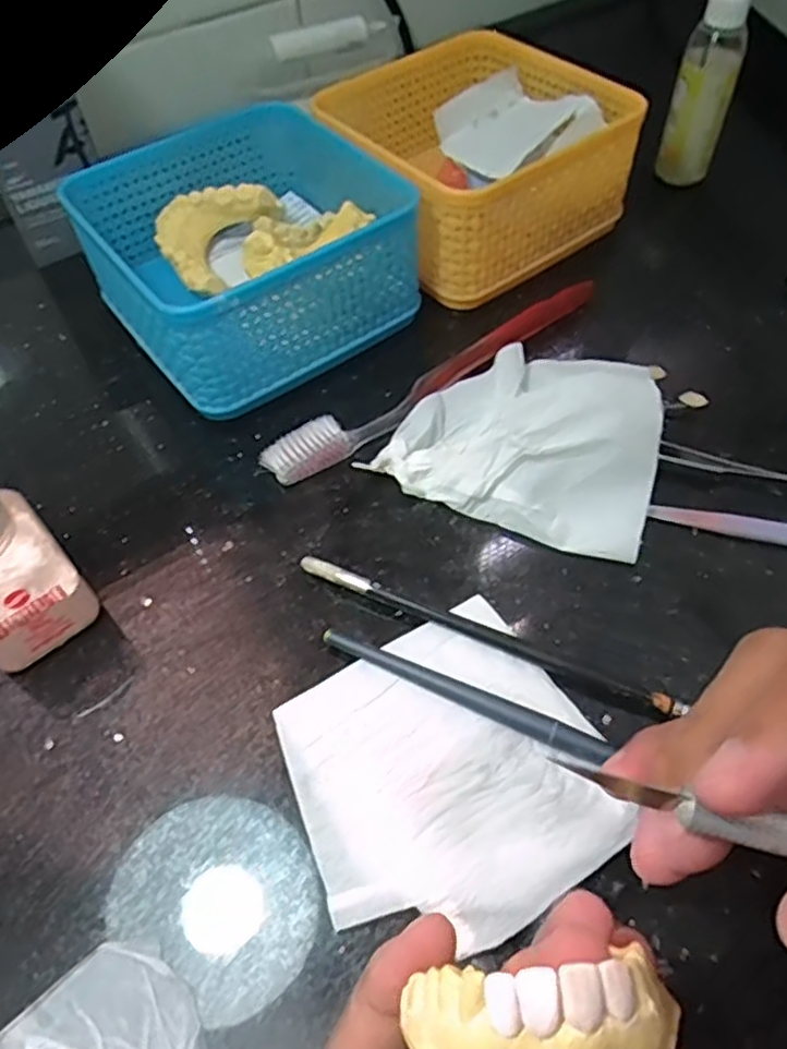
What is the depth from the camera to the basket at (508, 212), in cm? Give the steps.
Edge pixels: (418, 236), (648, 101)
Physical span across the line of sight ≈ 14.4 cm
Apparent span = sqrt((648 - 418)^2 + (236 - 101)^2) = 267 px
Focal length ≈ 720 px
Depth = focal length * physical span / apparent span = 720 * 14.4 / 267 = 38.8 cm
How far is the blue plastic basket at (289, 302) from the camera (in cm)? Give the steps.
Edge pixels: (115, 317), (416, 188)
Physical span across the line of sight ≈ 16.0 cm
Apparent span = sqrt((416 - 115)^2 + (317 - 188)^2) = 327 px
Depth = focal length * physical span / apparent span = 720 * 16.0 / 327 = 35.2 cm
